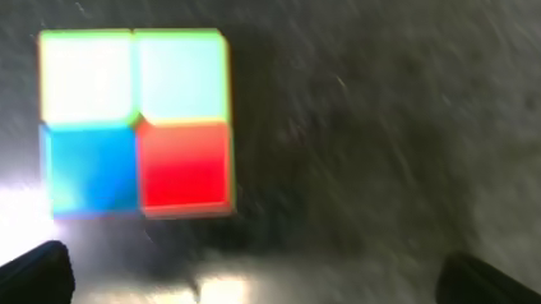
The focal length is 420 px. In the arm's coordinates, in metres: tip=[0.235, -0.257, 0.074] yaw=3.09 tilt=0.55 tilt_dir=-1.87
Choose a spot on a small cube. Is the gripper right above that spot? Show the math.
Small cube: at (133, 121)
Spot straight below the gripper: (230, 206)
Offset right in the picture ≈ -0.034 m
Offset up in the picture ≈ 0.031 m
Picture right, in the arm's axes = (cos(yaw), sin(yaw)) = (cos(3.09), sin(3.09)) = (-0.999, 0.052)
Picture up, in the arm's axes = (-sin(yaw), cos(yaw)) = (-0.052, -0.999)
Move = offset right × picture right + offset up × picture up = -0.034 × (-0.999, 0.052) + 0.031 × (-0.052, -0.999) = (0.032, -0.033) m
Target = tip + move = (0.235, -0.257) + (0.032, -0.033) = (0.267, -0.290) m
Distance to move = √(0.032² + (-0.033)²) = 0.046 m
Lined up (within 0.02 m)? 0.046 ≥ 0.02, so no
